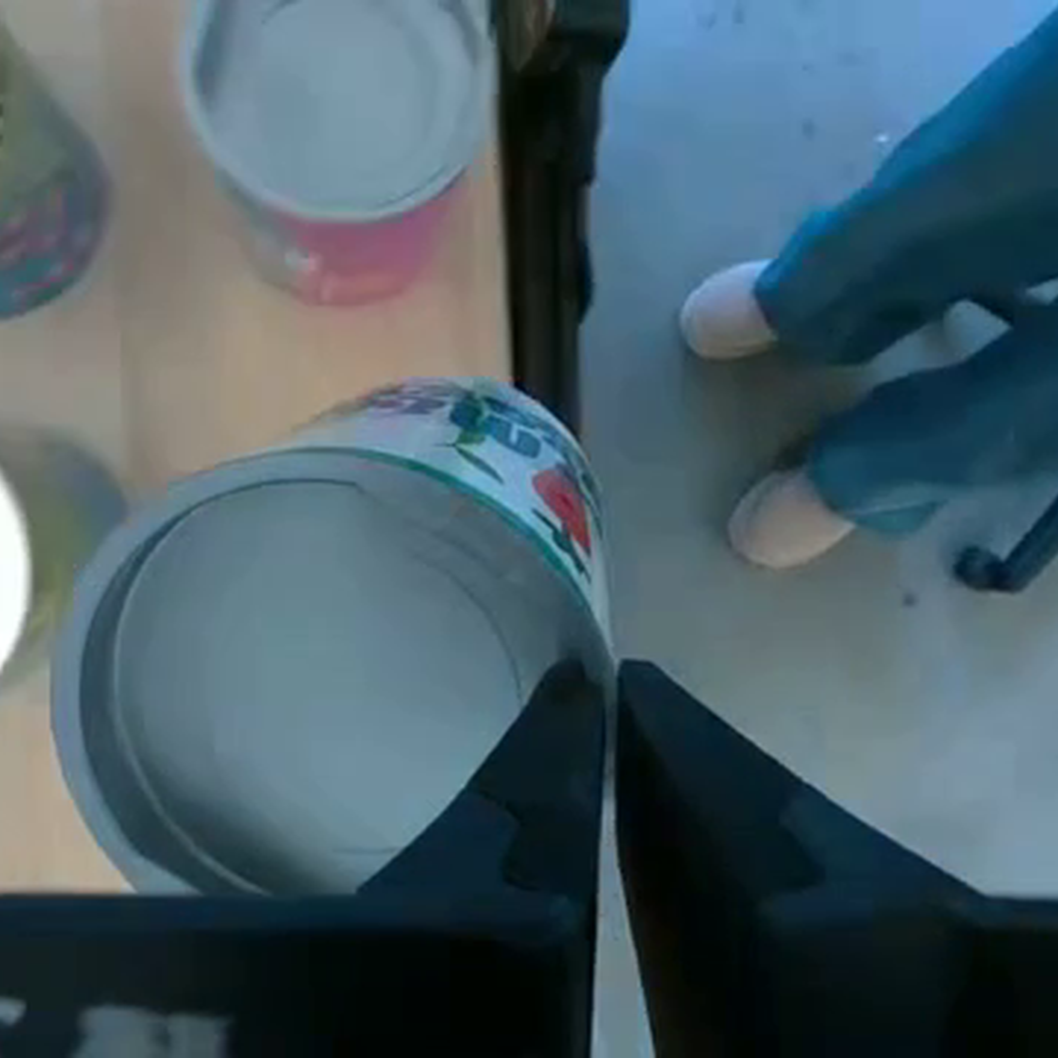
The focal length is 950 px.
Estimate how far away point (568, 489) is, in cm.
13.1
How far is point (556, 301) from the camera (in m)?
0.334
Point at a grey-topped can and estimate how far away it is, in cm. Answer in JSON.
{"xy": [307, 689], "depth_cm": 11.8}
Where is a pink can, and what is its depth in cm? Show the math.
Position in the image: (339, 133)
Edges: (204, 152), (480, 152)
Size in the image = 480 - 204 = 276 px
Physical size ~ 5.8 cm
Distance = focal length * physical size / size in the image = 950 * 5.8 / 276 = 20.0 cm
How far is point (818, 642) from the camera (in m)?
1.270
